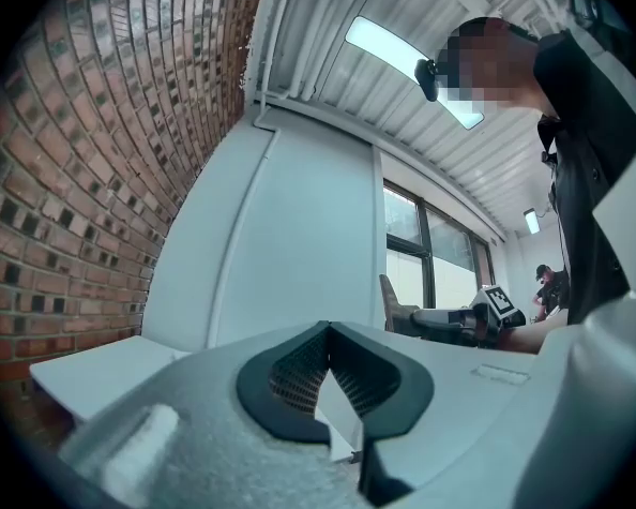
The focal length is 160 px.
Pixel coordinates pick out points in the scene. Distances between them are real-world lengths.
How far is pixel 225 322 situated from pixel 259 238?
0.47 m

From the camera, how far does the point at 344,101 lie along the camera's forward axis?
122.2cm

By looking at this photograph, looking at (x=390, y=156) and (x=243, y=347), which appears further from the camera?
(x=390, y=156)

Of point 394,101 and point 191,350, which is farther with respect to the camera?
point 394,101

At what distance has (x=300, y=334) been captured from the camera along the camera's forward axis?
3.63 inches

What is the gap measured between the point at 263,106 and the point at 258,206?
98.1cm

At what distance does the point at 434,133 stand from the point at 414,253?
1.45 meters

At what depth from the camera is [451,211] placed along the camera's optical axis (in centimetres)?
209.2

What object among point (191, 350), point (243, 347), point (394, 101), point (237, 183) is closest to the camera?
point (243, 347)

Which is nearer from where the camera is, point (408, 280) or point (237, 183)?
point (237, 183)

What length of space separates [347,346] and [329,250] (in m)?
0.92

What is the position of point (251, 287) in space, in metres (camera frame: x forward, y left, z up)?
(0.809, 0.347, -0.175)

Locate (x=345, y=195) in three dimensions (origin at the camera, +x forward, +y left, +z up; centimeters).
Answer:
(116.5, -20.6, 44.6)

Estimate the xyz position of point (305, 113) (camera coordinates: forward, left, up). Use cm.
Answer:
(123.3, 13.2, 135.3)

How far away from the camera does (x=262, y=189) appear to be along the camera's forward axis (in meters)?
0.96

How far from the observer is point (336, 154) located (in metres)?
1.27

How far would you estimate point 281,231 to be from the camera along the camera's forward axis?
936 millimetres

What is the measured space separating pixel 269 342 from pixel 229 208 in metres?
0.98

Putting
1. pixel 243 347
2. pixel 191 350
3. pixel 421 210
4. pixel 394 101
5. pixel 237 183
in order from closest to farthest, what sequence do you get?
pixel 243 347, pixel 191 350, pixel 237 183, pixel 394 101, pixel 421 210

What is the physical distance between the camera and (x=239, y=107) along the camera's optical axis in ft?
3.04

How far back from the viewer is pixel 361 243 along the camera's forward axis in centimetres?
109.9

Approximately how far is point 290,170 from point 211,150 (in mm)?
579

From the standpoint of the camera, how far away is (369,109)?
126.7 centimetres
